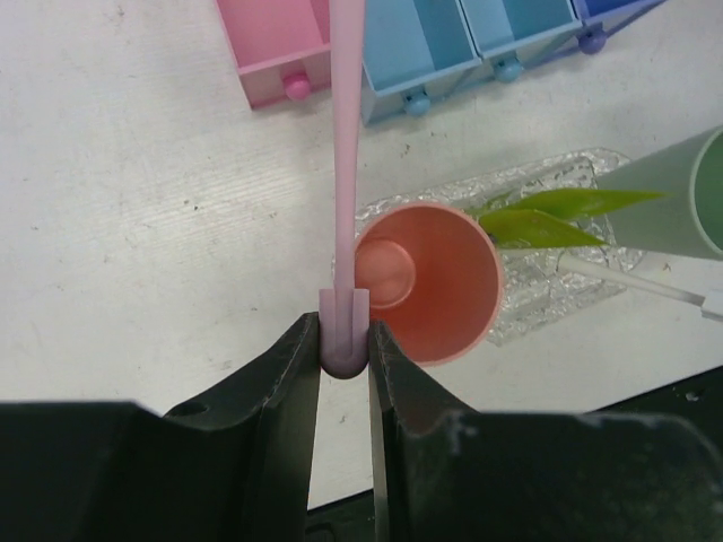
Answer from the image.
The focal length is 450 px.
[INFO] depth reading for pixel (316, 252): 36 cm
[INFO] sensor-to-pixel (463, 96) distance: 37 cm
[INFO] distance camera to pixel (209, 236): 34 cm
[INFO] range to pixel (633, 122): 39 cm
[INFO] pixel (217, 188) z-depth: 34 cm
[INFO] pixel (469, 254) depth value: 26 cm
